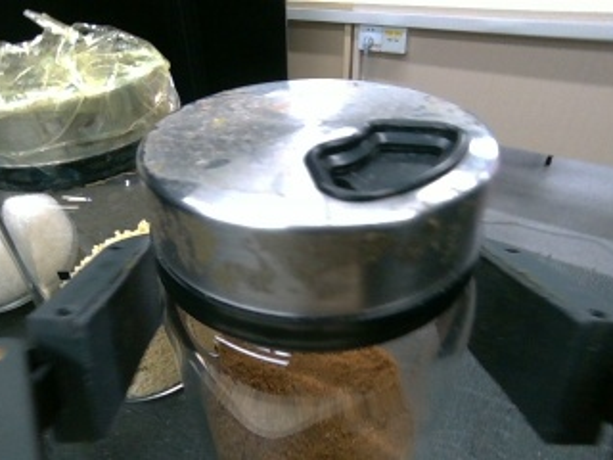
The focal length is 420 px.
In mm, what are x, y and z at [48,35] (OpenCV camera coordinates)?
(-64, -48, 97)

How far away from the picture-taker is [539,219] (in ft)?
5.51

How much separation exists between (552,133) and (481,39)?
363mm

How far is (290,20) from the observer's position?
159.8 cm

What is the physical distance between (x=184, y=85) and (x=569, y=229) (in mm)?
1465

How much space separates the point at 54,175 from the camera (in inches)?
3.55

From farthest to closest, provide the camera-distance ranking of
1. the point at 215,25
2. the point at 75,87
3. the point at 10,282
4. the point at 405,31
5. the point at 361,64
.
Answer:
1. the point at 361,64
2. the point at 405,31
3. the point at 215,25
4. the point at 10,282
5. the point at 75,87

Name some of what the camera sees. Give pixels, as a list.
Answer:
- steel lid (315, 181)

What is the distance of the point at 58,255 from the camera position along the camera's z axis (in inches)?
4.05

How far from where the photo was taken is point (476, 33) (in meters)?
1.32

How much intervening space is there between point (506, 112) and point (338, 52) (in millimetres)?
621

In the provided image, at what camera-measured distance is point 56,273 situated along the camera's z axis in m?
0.10

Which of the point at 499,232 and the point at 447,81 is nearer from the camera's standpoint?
the point at 447,81

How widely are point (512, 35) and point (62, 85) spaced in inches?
57.35

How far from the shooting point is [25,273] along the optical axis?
0.365 feet

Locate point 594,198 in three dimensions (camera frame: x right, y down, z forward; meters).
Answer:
(1.161, -0.128, 1.788)

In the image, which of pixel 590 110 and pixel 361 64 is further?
pixel 361 64

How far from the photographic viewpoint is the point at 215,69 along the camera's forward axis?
4.327ft
